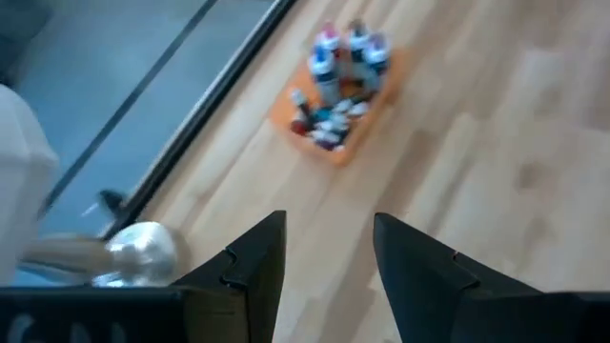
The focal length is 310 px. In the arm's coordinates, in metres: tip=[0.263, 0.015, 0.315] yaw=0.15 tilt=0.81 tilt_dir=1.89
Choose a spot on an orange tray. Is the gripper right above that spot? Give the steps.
Orange tray: pixel (282, 112)
Spot straight below the gripper: (360, 295)
Gap right in the image ≈ -0.095 m
Gap up in the image ≈ 0.252 m
Image right, in the arm's axes = (cos(yaw), sin(yaw)) = (cos(0.15), sin(0.15)) = (0.989, 0.149)
Image up, in the arm's axes = (-sin(yaw), cos(yaw)) = (-0.149, 0.989)
Move = gap right · image right + gap up · image up = -0.095 · (0.989, 0.149) + 0.252 · (-0.149, 0.989) = (-0.132, 0.235) m
Target = tip + move = (0.263, 0.015) + (-0.132, 0.235) = (0.131, 0.250) m
Distance to move = √((-0.132)² + 0.235²) = 0.270 m
Lined up (within 0.02 m)? 0.270 ≥ 0.02, so no
